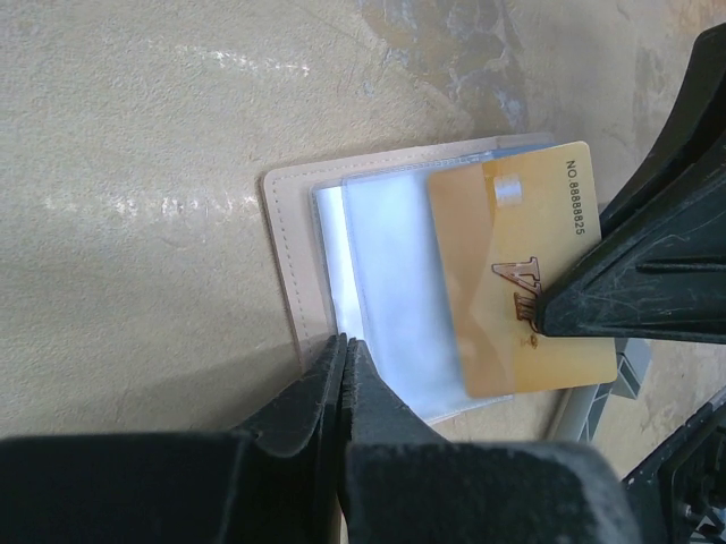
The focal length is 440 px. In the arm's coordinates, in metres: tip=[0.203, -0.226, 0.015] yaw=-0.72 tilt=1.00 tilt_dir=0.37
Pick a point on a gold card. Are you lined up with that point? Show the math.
Gold card: at (515, 218)
Where the gripper would land if lowered vertically: (334, 346)
Error right in the image: about 0.045 m
Error up in the image: about 0.044 m
Image right, in the arm's axes = (cos(yaw), sin(yaw)) = (cos(-0.72), sin(-0.72)) = (0.752, -0.659)
Image up, in the arm's axes = (-sin(yaw), cos(yaw)) = (0.659, 0.752)
Move = error right * image right + error up * image up = 0.045 * (0.752, -0.659) + 0.044 * (0.659, 0.752) = (0.063, 0.003) m
Goal = tip + move = (0.203, -0.226) + (0.063, 0.003) = (0.266, -0.223) m
Length of the move = sqrt(0.063^2 + 0.003^2) = 0.063 m
Lined up (within 0.02 m)? 0.063 >= 0.02, so no
